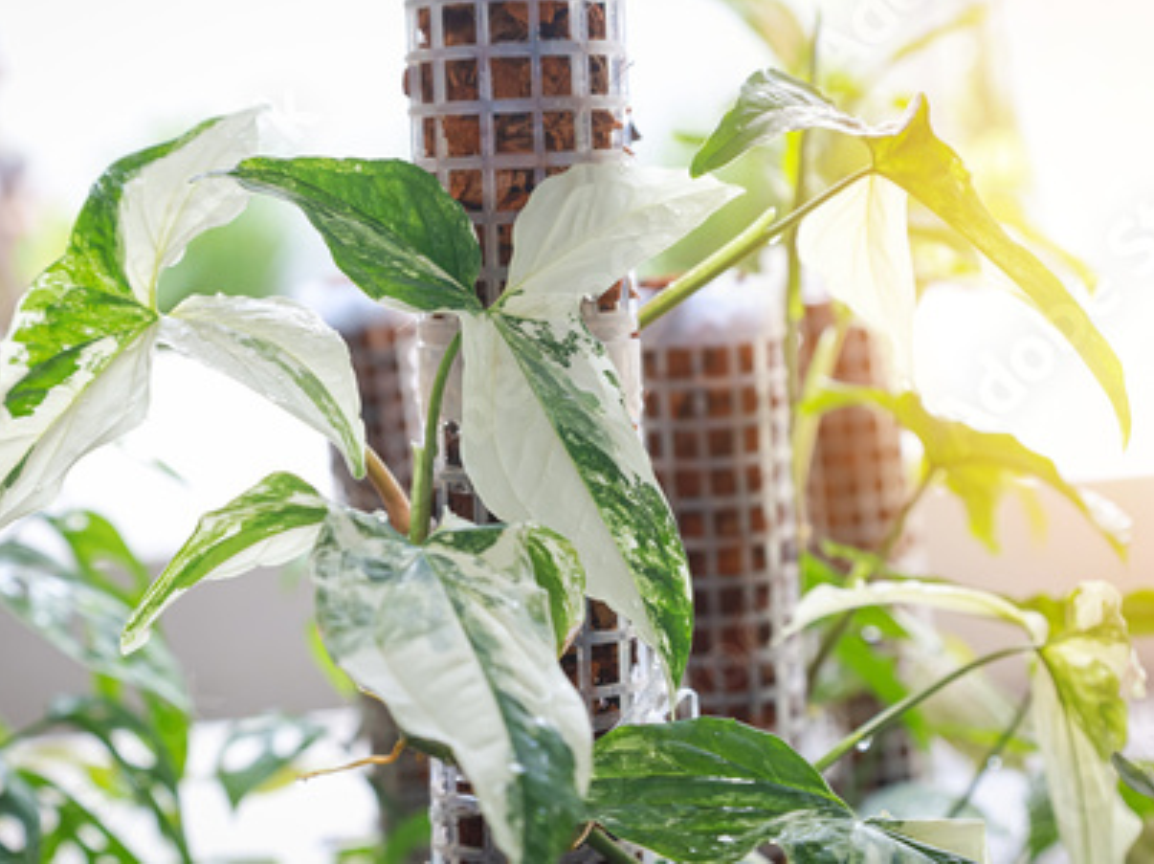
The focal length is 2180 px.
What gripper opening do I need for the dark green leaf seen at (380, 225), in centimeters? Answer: 4.1
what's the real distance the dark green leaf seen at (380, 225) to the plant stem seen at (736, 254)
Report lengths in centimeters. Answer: 13.9
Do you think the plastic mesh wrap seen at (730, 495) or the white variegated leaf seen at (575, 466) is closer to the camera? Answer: white variegated leaf
